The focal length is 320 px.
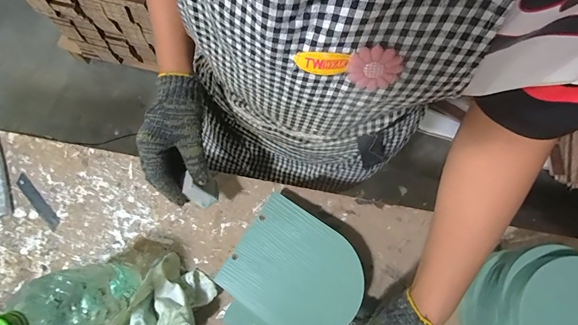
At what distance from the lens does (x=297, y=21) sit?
0.217 m

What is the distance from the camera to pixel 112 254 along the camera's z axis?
18.24 inches

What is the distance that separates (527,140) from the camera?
32.6 cm

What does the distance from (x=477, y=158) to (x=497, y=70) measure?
0.108 m

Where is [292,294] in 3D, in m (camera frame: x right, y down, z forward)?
(0.004, 0.175, 0.433)

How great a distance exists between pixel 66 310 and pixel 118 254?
0.164m

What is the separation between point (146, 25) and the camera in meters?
1.091

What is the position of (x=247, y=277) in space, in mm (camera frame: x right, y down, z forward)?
(-57, 155, 436)

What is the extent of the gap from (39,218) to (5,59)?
161.9 centimetres

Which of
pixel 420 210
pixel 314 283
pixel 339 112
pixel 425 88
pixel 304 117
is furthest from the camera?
pixel 420 210

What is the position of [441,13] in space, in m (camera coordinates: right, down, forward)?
(0.094, -0.092, 0.202)

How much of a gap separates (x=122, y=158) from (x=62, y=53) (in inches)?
57.91

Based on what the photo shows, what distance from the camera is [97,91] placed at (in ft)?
4.992

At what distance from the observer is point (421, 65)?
234 mm

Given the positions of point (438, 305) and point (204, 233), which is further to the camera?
point (204, 233)

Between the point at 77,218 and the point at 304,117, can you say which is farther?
the point at 77,218

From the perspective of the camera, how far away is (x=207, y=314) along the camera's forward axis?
17.88 inches

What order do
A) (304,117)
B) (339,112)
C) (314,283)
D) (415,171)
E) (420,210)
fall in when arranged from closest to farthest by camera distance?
(339,112), (304,117), (314,283), (420,210), (415,171)

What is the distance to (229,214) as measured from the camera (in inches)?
18.99

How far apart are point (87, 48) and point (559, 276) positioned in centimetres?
156.9

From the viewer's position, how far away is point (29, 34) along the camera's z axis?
1589 mm

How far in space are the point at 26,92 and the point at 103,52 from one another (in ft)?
1.803

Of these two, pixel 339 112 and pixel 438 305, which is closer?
pixel 339 112
